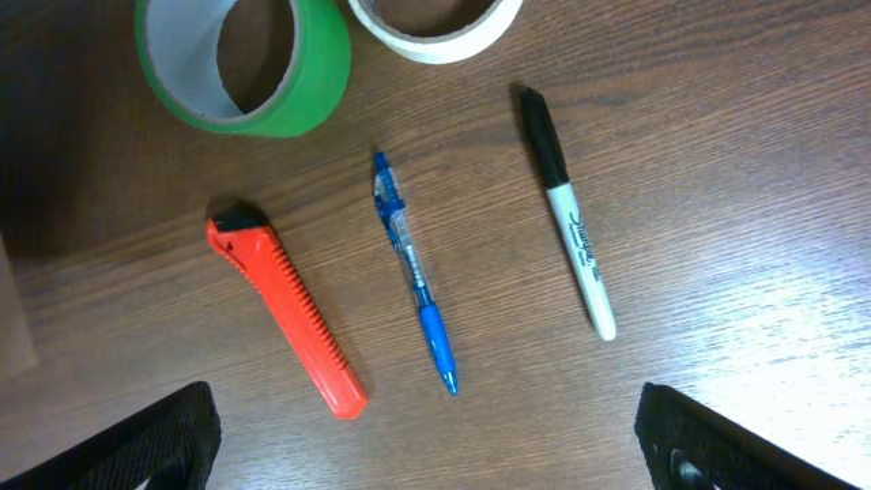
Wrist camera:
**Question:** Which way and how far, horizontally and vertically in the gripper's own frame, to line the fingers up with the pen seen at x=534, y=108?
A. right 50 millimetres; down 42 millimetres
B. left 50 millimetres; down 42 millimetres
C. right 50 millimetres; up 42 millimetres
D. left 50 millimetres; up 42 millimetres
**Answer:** C

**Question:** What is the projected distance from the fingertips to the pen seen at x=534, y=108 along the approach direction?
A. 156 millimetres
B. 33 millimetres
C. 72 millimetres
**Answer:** A

